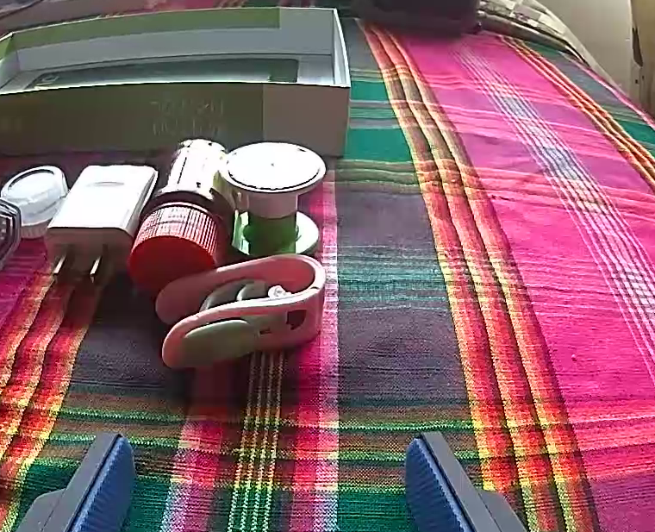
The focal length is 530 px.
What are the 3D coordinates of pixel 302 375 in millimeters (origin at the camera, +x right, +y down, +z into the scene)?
(-7, 30, 143)

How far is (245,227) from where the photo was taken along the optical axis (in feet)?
0.551

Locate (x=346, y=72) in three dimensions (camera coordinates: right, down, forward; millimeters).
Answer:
(10, -90, 236)

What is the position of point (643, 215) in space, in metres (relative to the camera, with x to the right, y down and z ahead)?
(0.157, -0.027, 0.229)

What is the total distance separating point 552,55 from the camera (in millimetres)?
455

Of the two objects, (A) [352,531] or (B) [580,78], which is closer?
(A) [352,531]

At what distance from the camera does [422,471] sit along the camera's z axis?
10.5 centimetres

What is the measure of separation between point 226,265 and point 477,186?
12.8cm

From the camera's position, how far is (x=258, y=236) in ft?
0.559

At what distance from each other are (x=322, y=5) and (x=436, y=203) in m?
0.398

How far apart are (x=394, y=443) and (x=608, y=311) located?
10.1 cm

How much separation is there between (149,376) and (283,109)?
0.135 metres

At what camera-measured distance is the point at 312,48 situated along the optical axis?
34.4 centimetres

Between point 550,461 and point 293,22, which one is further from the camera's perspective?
point 293,22

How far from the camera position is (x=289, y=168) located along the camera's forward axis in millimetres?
170

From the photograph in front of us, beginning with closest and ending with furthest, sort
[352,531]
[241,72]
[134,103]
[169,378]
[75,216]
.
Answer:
1. [352,531]
2. [169,378]
3. [75,216]
4. [134,103]
5. [241,72]

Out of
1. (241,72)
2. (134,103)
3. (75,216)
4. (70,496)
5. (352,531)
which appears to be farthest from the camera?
(241,72)

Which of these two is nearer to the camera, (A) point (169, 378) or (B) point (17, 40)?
(A) point (169, 378)

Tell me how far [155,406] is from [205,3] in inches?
20.28

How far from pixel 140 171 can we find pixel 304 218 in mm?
64

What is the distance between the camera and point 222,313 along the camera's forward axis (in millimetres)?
136

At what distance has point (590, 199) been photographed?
233 mm

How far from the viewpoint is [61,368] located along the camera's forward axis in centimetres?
13.7
